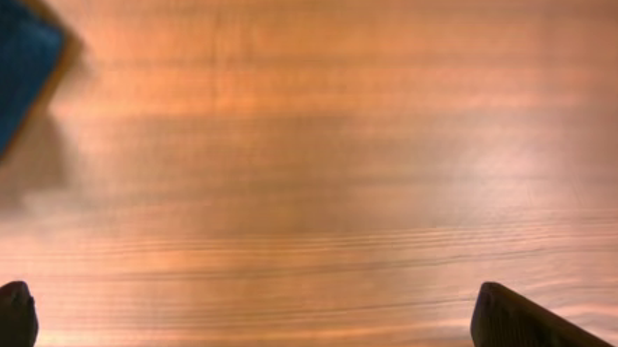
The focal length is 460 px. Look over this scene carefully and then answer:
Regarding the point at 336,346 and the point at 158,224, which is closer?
the point at 158,224

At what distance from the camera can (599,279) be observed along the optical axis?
54.7 cm

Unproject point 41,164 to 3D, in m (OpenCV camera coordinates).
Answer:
(-0.253, -0.008, 0.403)

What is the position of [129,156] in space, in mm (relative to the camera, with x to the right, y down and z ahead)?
(-174, -17, 422)

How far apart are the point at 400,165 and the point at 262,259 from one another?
173 millimetres

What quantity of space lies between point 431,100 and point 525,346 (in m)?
0.435

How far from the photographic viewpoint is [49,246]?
0.407 meters

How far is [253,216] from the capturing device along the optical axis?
45.3cm

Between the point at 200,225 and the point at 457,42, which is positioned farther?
the point at 457,42

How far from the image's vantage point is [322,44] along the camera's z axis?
46.6 cm

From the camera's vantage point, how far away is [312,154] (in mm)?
466

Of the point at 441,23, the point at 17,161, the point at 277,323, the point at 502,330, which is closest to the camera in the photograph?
the point at 502,330

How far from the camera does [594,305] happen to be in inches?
21.49

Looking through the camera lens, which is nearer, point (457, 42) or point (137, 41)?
point (137, 41)

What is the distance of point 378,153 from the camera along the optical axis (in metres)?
0.483

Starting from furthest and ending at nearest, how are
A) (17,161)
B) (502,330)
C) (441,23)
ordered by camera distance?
(441,23)
(17,161)
(502,330)

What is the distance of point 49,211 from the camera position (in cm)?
40.6

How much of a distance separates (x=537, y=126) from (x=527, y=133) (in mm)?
14

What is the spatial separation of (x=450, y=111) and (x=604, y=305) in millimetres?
279

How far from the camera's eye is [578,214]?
1.770 feet

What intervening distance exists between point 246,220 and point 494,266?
0.892 ft

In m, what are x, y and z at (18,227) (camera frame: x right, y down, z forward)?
(-0.272, 0.051, 0.400)

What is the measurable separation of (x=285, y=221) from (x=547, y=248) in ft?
0.961
